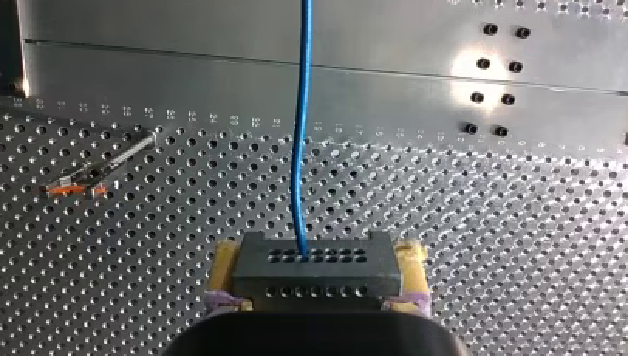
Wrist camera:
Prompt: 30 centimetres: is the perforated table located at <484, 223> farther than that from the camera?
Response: Yep.

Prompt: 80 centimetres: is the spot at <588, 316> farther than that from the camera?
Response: Nope.

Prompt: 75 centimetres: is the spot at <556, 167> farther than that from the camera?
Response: Nope.

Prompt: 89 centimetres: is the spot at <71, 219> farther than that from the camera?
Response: Nope.

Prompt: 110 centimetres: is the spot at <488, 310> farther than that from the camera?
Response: Nope.

